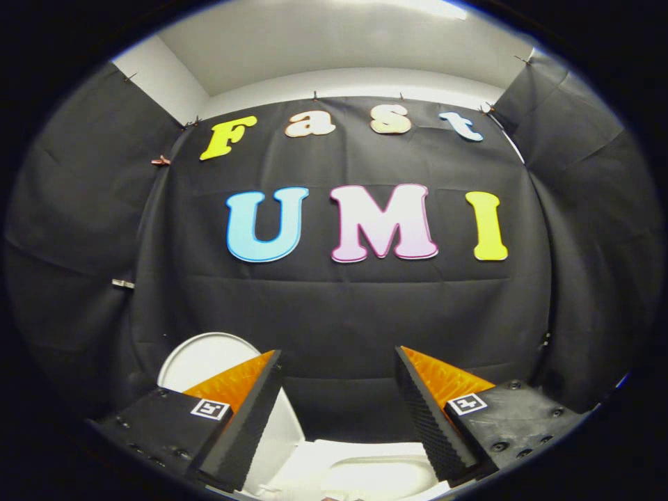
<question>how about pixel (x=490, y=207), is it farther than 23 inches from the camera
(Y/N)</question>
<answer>Y</answer>
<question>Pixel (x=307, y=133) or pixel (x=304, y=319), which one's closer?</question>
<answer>Going with pixel (x=304, y=319).</answer>
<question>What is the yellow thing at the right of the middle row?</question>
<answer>A letter I</answer>
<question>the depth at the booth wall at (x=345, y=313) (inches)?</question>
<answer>The depth is 27.3 inches.</answer>
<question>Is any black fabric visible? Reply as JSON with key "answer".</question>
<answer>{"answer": "yes"}</answer>
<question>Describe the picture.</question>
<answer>A fisheye view shows two black and orange gripper fingers with small square markers, white objects below, and colorful letters spelling "Fast UMI" on a black cloth backdrop.</answer>
